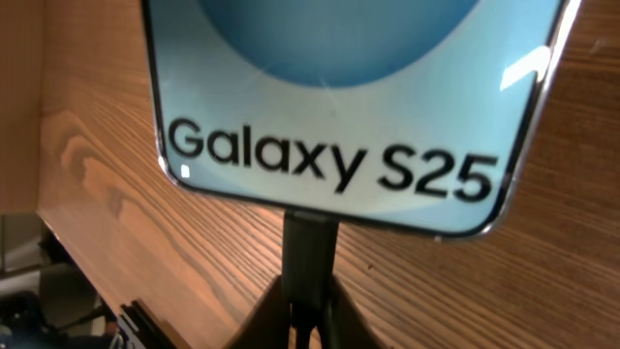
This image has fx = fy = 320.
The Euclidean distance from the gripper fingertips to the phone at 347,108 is 6.1 centimeters.
